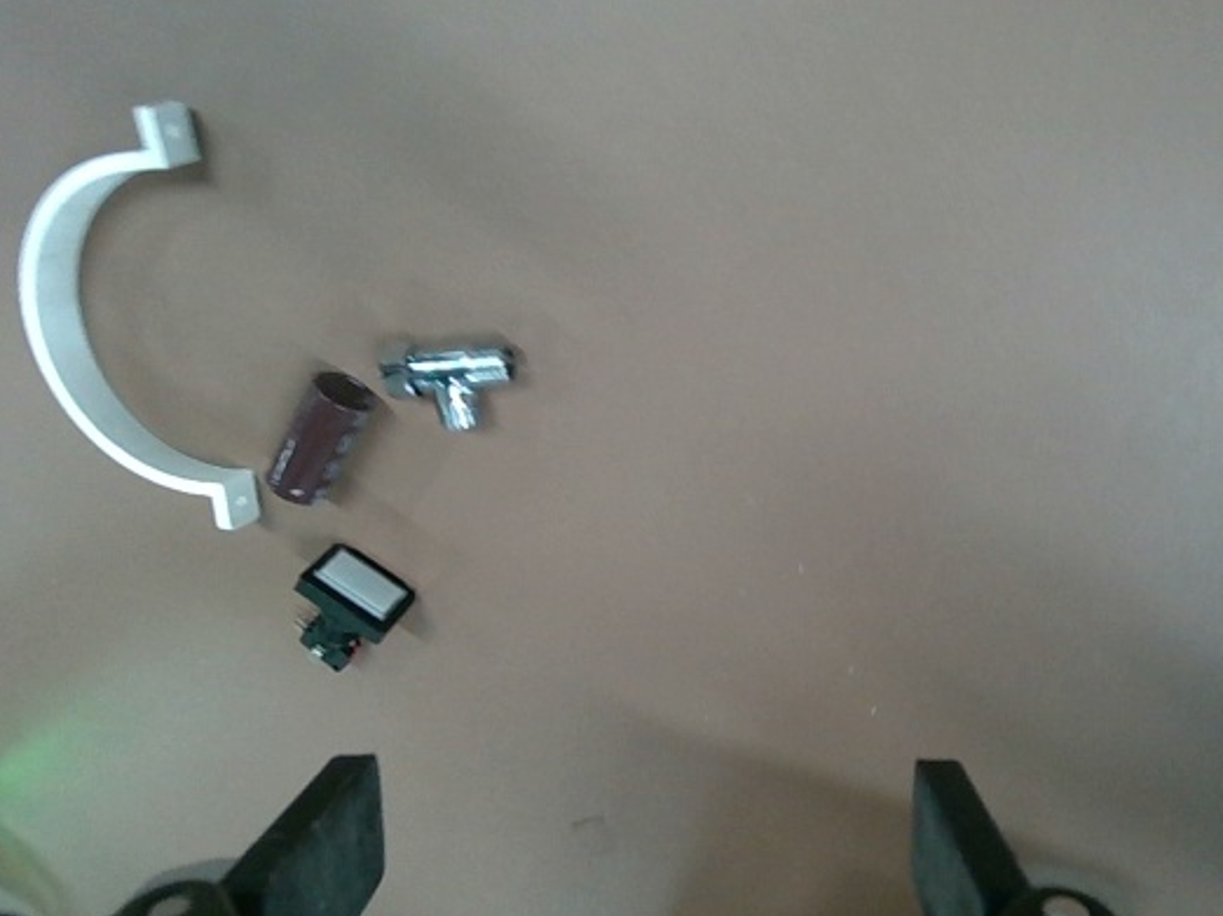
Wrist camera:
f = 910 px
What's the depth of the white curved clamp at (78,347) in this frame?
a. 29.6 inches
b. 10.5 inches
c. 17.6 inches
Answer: c. 17.6 inches
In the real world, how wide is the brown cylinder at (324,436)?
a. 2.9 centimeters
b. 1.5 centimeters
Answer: a. 2.9 centimeters
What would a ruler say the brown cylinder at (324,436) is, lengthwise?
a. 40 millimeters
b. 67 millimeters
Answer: b. 67 millimeters
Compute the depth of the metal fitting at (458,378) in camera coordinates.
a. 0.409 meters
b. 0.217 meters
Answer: a. 0.409 meters
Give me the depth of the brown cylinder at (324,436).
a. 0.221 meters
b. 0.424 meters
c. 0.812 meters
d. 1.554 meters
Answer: b. 0.424 meters
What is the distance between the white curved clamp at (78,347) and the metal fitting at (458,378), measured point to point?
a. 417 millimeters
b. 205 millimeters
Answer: b. 205 millimeters
